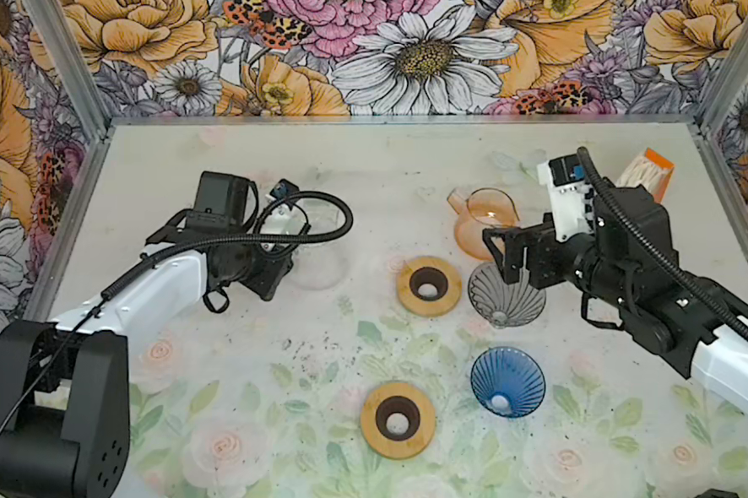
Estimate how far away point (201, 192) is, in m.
0.74
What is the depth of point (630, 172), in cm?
101.8
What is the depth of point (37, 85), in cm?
107.1
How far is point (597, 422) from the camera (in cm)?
87.6
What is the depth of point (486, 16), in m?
1.10
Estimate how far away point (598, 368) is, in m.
0.93
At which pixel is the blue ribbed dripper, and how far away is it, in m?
(511, 385), 0.870 m
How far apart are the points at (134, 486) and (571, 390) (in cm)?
58.6
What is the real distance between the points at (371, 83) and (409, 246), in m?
0.34
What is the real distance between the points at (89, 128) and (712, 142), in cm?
123.1
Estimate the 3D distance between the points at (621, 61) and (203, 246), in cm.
86.8
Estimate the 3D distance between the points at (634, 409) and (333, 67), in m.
0.75
